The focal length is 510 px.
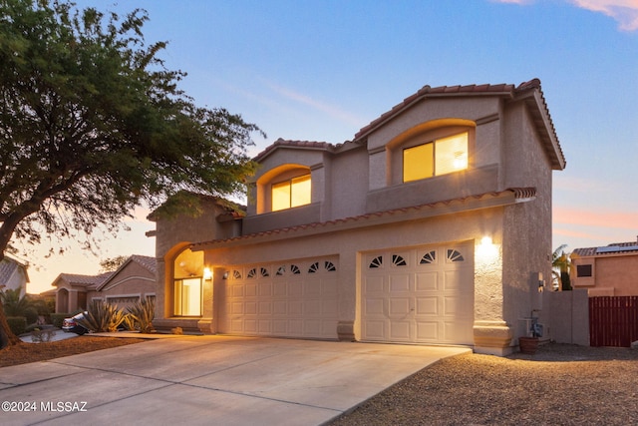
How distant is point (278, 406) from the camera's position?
7504 mm

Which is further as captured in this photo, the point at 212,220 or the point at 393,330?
the point at 212,220

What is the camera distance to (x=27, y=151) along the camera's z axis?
12500 millimetres

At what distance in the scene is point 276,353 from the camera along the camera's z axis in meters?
11.8

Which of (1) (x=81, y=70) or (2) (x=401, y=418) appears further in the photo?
(1) (x=81, y=70)

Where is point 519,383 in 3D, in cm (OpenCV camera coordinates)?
(324, 275, 827)

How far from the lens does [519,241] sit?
40.7 ft

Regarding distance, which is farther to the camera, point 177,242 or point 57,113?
point 177,242

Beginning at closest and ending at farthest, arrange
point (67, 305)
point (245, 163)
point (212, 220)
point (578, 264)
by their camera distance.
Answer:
1. point (245, 163)
2. point (212, 220)
3. point (578, 264)
4. point (67, 305)

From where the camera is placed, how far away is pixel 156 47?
14367mm

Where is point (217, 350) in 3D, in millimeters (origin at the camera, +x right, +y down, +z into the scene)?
(-2519, 3424, 12750)

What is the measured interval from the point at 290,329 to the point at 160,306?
7.43 meters

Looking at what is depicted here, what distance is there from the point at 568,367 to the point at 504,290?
2.11 m

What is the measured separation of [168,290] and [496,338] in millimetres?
13921

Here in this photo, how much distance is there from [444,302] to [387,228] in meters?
2.41

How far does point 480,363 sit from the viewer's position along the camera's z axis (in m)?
9.84

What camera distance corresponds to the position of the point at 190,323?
63.1 ft

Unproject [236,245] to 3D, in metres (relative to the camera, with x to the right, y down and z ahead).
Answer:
(-2.82, 1.13, 17.56)

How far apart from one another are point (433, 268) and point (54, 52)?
9756 mm

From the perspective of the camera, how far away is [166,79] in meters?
14.4

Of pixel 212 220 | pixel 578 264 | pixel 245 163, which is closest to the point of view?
pixel 245 163

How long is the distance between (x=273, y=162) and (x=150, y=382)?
34.2ft

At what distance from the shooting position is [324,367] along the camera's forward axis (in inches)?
388
